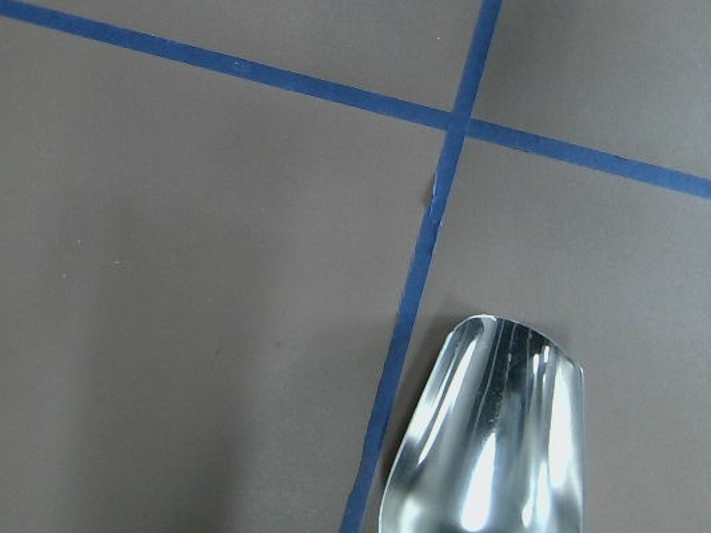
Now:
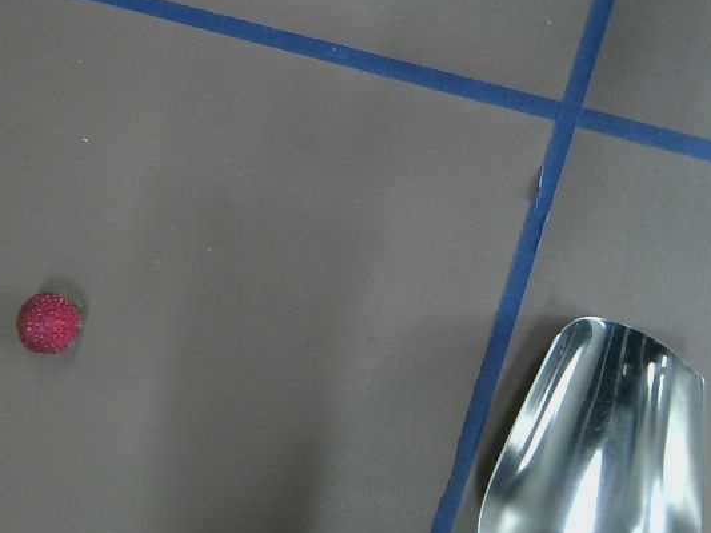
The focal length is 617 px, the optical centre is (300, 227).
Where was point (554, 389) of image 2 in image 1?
[449, 383]
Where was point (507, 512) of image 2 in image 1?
[409, 503]
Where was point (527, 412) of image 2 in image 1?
[425, 406]
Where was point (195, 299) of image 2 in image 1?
[103, 312]
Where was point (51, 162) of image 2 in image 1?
out of view
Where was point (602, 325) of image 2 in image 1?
[492, 321]
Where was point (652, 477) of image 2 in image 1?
[539, 460]
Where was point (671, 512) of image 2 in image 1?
[556, 493]
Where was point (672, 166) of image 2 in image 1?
[552, 172]
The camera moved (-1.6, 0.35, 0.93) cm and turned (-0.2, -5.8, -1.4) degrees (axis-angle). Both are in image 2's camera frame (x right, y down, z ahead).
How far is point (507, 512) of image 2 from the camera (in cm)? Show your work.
Same point in image 1: (409, 503)
Lens distortion: small
With the camera's turn undone = (409, 503) rotated by (0.2, 5.8, 1.4) degrees = (468, 510)
Disparity in x = 468 - 507 = -39 px
Pixels from centre = 468 - 300 = 168 px
Depth = (focal length × move right - pixels from centre × move ahead) / disparity = (617 × (-1.6) - 168 × 0.93) / (-39) = (-987.2 - 156.24) / (-39) = -1143.44 / (-39) = 29.3 cm
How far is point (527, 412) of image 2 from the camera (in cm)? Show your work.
Same point in image 1: (425, 406)
Lens distortion: small
With the camera's turn undone = (425, 406) rotated by (0.2, 5.8, 1.4) degrees = (487, 412)
Disparity in x = 487 - 527 = -40 px
Pixels from centre = 487 - 300 = 187 px
Depth = (focal length × move right - pixels from centre × move ahead) / disparity = (617 × (-1.6) - 187 × 0.93) / (-40) = (-987.2 - 173.91) / (-40) = -1161.11 / (-40) = 29.0 cm
